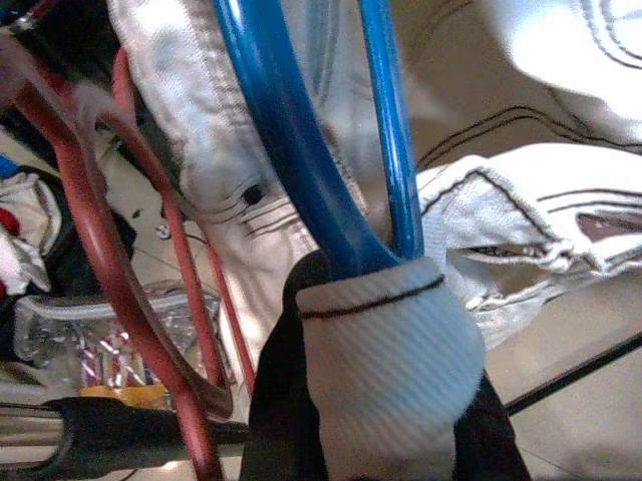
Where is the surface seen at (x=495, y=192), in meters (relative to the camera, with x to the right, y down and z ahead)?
(0.035, -0.010, 0.083)

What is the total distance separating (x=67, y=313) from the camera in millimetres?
761

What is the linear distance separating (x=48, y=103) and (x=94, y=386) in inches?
37.56

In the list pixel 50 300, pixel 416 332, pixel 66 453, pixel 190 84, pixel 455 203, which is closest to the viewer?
pixel 416 332

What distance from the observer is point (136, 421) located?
0.234m

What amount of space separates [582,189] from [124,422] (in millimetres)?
244

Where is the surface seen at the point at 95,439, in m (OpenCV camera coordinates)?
(-0.113, 0.100, 0.204)

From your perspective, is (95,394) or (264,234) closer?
(264,234)

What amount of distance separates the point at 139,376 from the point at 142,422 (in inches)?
28.08

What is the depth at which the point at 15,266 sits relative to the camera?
0.930 meters

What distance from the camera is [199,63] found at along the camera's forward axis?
118mm

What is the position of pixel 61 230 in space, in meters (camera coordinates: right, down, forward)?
(-0.642, -0.022, 1.004)

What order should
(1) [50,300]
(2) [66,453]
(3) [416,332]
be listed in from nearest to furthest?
(3) [416,332]
(2) [66,453]
(1) [50,300]

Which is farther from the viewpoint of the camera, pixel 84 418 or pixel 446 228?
pixel 84 418

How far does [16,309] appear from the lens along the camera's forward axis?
93.2 cm

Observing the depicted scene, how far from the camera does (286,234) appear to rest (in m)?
0.135

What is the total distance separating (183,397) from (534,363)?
2.803 ft

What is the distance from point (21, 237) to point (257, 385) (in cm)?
113.7

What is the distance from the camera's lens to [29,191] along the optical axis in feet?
3.401

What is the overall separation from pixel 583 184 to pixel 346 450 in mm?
82

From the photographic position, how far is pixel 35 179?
1.047 metres

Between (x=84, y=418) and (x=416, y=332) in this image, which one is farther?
(x=84, y=418)

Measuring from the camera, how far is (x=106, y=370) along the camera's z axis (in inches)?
34.91
